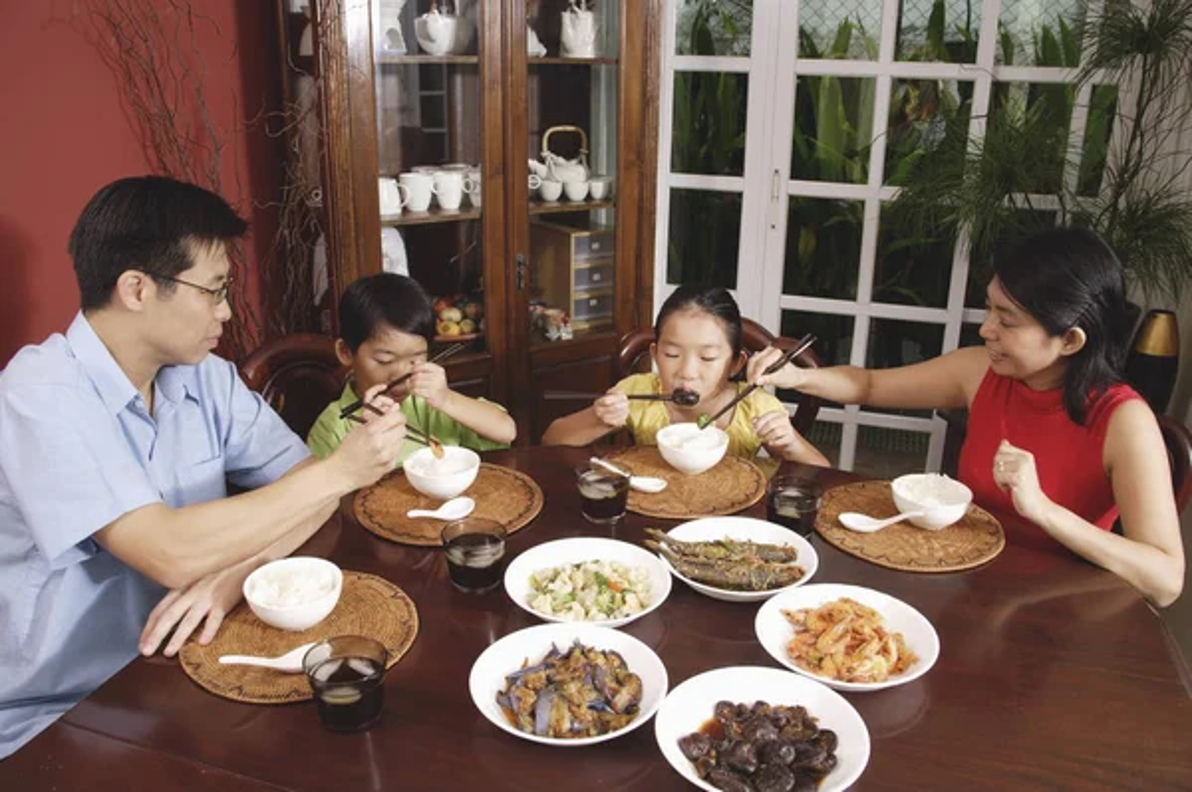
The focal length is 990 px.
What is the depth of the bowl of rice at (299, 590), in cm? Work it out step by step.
Edges: (242, 593), (341, 593)
True size ≈ 14.1 cm
Size in pixels = 341 - 242 = 99 px
Depth = focal length · true size / size in pixels = 990 · 14.1 / 99 = 141.0 cm
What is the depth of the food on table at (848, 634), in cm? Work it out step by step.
Edges: (787, 655), (915, 656)
True size ≈ 17.3 cm
Size in pixels = √((915 - 787)² + (656 - 655)²) = 128 px
Depth = focal length · true size / size in pixels = 990 · 17.3 / 128 = 133.8 cm
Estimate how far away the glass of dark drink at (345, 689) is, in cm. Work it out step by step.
Edges: (345, 635), (345, 731)
True size ≈ 11.6 cm
Size in pixels = 731 - 635 = 96 px
Depth = focal length · true size / size in pixels = 990 · 11.6 / 96 = 119.6 cm
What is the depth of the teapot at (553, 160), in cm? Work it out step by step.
Edges: (528, 162), (586, 161)
True size ≈ 19.7 cm
Size in pixels = √((586 - 528)² + (162 - 161)²) = 58 px
Depth = focal length · true size / size in pixels = 990 · 19.7 / 58 = 336.3 cm
